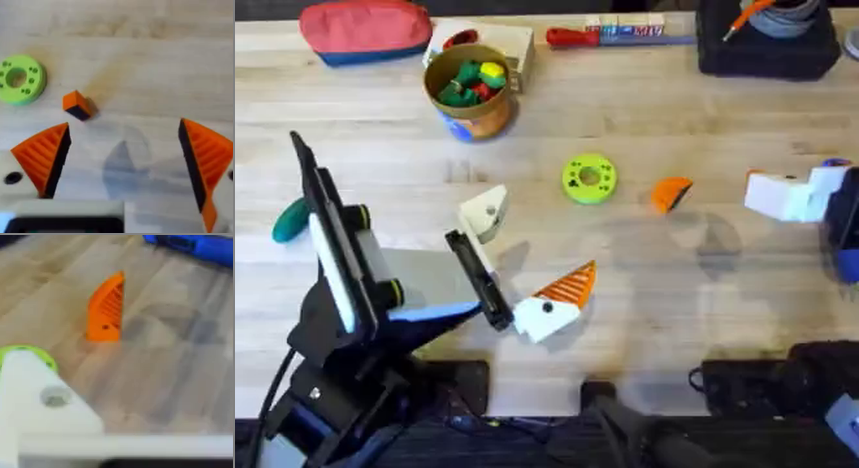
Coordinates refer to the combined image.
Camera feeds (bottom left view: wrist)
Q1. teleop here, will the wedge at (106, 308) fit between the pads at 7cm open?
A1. yes

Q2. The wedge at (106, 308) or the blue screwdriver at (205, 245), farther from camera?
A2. That would be the blue screwdriver.

